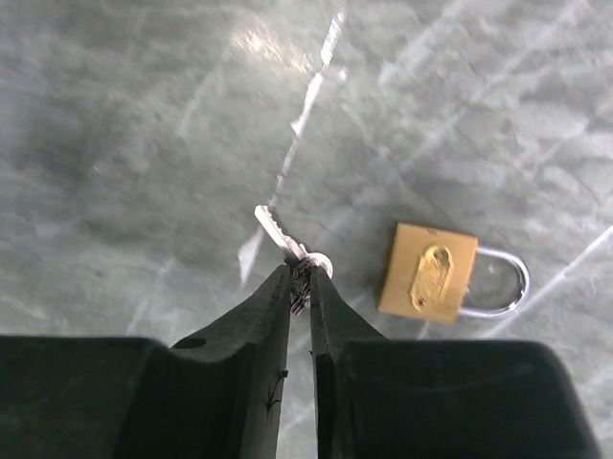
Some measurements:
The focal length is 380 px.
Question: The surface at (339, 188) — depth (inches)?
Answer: approximately 6 in

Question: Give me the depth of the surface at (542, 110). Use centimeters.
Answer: approximately 14 cm

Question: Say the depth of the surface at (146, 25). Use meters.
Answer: approximately 0.13 m

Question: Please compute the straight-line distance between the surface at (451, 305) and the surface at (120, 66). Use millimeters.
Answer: approximately 154 mm

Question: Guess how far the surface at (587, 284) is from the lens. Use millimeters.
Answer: approximately 153 mm

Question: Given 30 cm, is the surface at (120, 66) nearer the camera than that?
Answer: yes

